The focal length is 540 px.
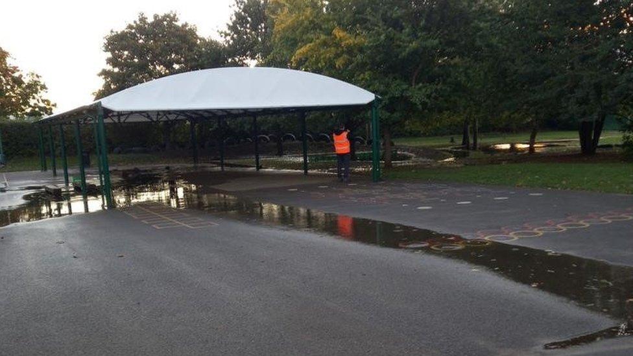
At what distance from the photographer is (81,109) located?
1477cm

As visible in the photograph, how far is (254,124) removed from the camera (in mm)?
25219

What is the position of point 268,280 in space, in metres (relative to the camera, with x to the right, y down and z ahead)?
(-0.59, 1.24, 6.51)

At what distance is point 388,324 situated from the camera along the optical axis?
495cm

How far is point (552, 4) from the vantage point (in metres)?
21.0

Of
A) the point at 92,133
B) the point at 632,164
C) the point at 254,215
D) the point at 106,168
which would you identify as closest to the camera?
the point at 254,215

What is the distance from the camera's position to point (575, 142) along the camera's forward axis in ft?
118

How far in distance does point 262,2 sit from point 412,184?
31.2m

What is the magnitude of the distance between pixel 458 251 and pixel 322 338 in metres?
3.55

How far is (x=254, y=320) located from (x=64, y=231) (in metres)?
6.98

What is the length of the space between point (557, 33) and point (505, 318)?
18.4 m

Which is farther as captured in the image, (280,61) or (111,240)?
(280,61)

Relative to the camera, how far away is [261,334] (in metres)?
4.83

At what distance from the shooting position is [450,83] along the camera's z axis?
20094 mm

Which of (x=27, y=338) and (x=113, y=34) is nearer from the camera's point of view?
(x=27, y=338)

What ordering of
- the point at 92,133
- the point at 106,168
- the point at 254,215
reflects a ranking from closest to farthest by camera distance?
the point at 254,215
the point at 106,168
the point at 92,133

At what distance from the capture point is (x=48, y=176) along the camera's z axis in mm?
26281

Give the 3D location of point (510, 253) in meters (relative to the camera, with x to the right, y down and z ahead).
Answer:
(2.66, 1.04, 7.36)

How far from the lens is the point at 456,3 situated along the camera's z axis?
760 inches

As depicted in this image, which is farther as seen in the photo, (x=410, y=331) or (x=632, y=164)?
(x=632, y=164)

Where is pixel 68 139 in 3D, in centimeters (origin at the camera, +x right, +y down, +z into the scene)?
(-1821, -281, 3938)

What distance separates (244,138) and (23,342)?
128 feet

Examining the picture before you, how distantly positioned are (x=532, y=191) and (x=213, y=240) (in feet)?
27.4
